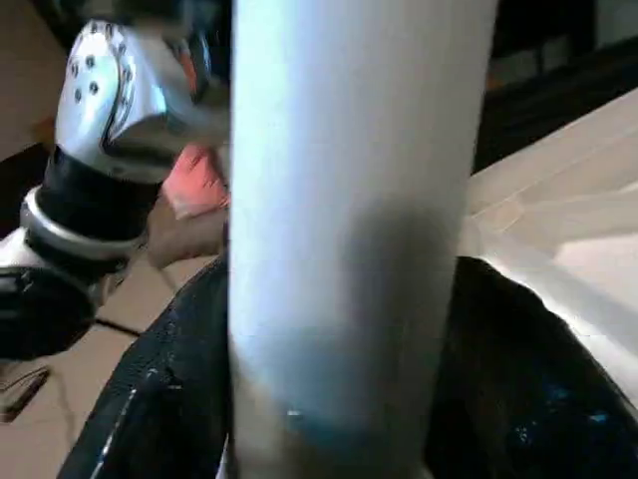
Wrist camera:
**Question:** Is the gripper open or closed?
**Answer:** The gripper appears closed around the pale cylinder.

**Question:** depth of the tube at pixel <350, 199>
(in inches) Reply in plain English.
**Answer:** 2.4 inches or so.

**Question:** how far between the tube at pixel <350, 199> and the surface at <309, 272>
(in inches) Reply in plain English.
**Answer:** About 0.5 inches apart.

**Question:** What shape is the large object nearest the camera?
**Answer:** It is a long cylinder.

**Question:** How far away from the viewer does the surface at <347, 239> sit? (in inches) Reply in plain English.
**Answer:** Its depth is about 2.4 inches.

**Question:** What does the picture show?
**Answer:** A pale cylindrical object is held up close between dark gripper fingers, with part of a robot arm on the left and a white frame-like structure on the right.

